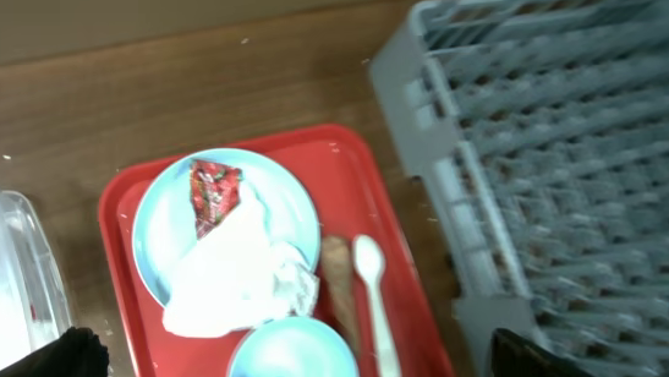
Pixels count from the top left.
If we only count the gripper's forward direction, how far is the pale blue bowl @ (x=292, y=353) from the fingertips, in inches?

8.5

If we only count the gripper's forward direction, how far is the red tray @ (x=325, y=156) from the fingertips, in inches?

14.5

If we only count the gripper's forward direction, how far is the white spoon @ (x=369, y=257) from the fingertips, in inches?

11.7

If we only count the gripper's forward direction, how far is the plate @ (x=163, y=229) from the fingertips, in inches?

10.7

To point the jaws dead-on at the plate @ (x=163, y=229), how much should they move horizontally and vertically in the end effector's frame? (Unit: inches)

left: 5.2 / down: 4.7

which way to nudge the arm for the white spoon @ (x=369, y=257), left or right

right

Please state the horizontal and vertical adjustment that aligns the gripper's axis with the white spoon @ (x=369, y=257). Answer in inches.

right: 3.2 / down: 6.6

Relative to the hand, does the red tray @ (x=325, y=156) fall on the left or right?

right

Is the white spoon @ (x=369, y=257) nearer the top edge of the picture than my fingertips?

yes

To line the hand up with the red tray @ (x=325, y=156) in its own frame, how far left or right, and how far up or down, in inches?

right: 1.4 / down: 3.0

